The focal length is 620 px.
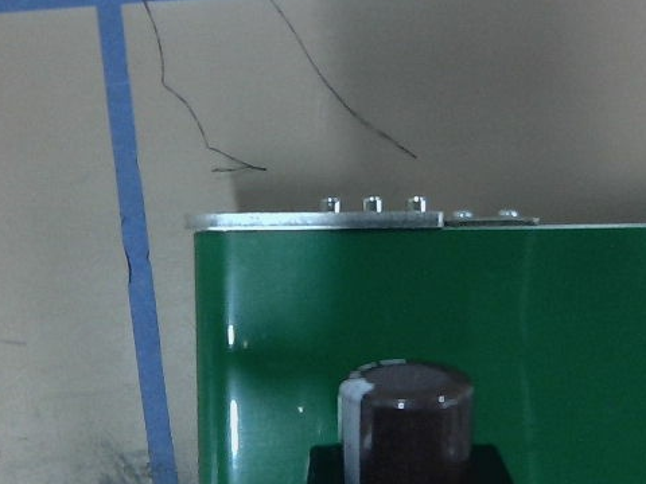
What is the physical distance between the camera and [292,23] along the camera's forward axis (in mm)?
267

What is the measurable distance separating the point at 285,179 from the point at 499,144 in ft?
0.31

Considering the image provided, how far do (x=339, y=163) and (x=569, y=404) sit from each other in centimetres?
13.3

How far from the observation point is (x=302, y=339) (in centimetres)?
19.9

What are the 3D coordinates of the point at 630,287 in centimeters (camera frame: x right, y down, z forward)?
(10.5, 1.5, 20.7)

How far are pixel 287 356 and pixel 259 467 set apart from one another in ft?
0.12

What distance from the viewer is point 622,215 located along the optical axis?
27.5 centimetres

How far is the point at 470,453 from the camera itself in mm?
140

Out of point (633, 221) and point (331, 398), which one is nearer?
point (331, 398)

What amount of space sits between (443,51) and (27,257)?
0.20 m

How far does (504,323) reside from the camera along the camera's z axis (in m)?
0.20

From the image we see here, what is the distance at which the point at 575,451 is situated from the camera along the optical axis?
205 millimetres

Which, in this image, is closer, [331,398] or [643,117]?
[331,398]

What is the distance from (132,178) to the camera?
265 millimetres

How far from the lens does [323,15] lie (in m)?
0.27

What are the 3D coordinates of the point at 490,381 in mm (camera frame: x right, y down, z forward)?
(56, 46, 204)

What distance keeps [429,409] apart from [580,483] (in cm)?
10.8

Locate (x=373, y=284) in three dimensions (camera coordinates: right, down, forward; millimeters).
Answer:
(16, 14, 200)

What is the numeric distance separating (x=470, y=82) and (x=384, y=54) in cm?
4.0

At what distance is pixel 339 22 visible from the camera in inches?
10.57

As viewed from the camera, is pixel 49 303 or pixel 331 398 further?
pixel 49 303
